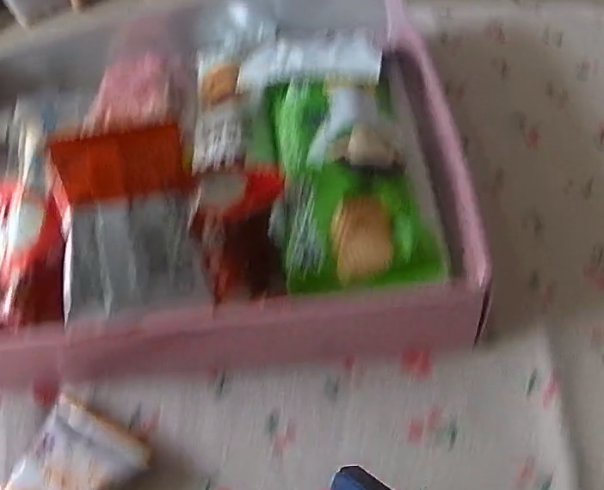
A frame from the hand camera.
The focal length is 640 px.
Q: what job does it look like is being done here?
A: probably packing or unpacking wrapped snacks
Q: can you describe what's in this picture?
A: a pink box full of small wrapped packets in green, red, orange and silvery colours sits on a pale cloth with a floral print. another small packet lies outside it at the lower left, and a dark blue tip pokes in at the bottom edge. the whole shot is a bit blurry.
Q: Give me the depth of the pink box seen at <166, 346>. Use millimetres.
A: 224 mm
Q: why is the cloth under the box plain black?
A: it isn't black, it's a pale cloth with little red and green flowers.
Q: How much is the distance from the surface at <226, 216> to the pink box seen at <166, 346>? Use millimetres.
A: 52 mm
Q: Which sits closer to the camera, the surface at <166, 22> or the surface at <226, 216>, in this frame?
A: the surface at <226, 216>
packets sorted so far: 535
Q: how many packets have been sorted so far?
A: 535 packets have been sorted so far.
